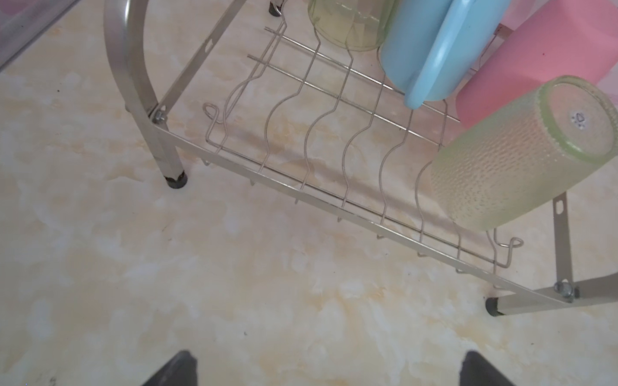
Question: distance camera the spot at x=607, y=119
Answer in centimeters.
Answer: 16.2 cm or so.

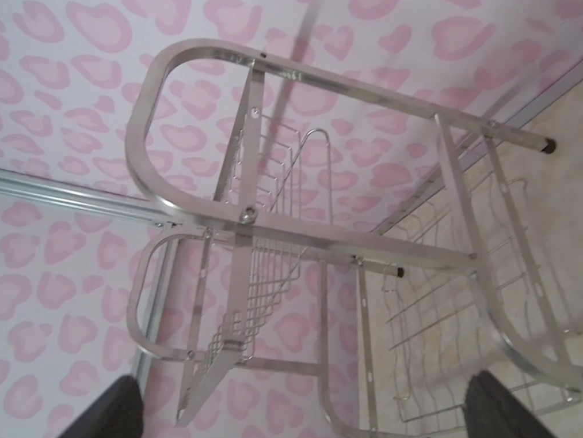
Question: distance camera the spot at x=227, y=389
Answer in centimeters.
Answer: 75.4 cm or so.

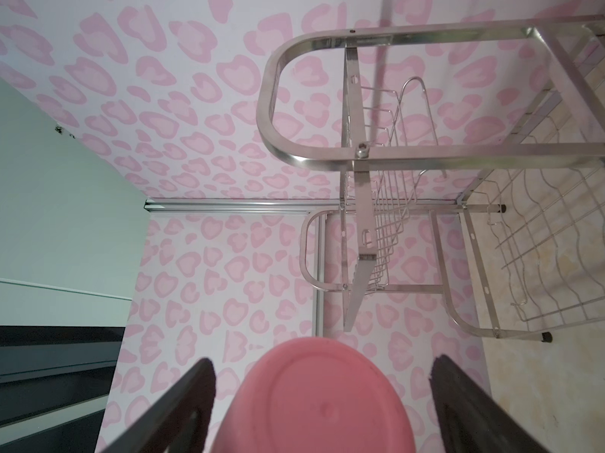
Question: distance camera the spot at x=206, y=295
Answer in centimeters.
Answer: 75.5 cm or so.

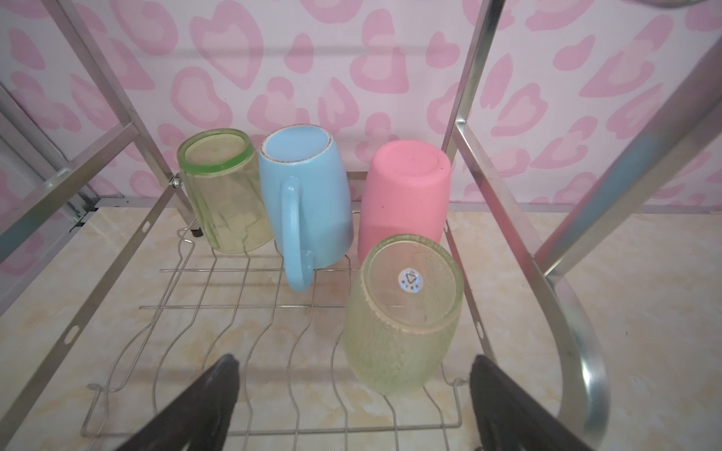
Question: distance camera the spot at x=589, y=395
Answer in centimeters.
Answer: 10.9 cm or so.

